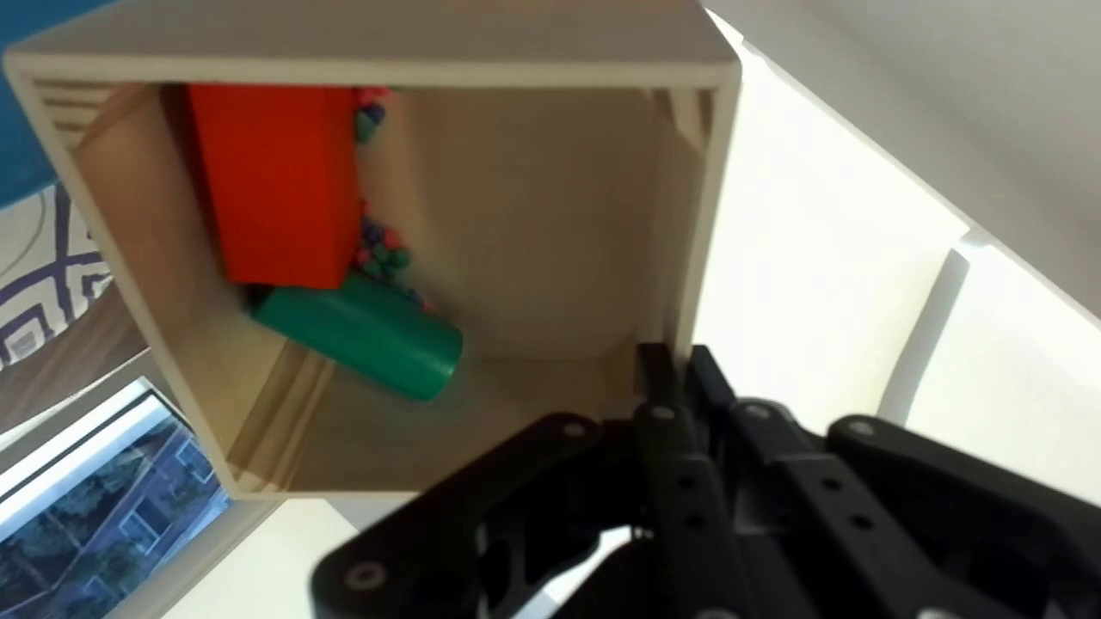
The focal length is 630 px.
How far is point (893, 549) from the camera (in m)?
0.082
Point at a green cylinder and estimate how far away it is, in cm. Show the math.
Location: (371, 335)
Endpoints: (340, 364), (381, 282)
Span in the image = √((381 - 340)² + (364 - 282)²) = 92 px
Actual span ≈ 3.0 cm
Distance = focal length × actual span / span in the image = 630 × 3.0 / 92 = 20.5 cm
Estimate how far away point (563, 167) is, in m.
0.199
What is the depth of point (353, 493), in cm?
19.3
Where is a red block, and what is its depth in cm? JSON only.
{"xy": [276, 184], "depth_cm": 16.8}
